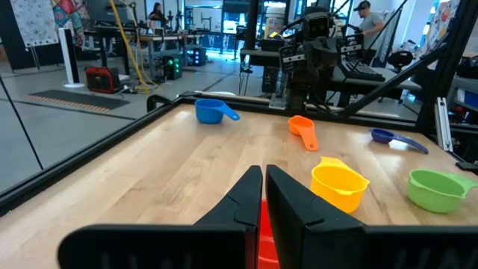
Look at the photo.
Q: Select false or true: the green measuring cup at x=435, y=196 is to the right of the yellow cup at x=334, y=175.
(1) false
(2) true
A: (2) true
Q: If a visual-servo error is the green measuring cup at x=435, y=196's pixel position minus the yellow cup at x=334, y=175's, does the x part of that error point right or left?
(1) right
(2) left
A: (1) right
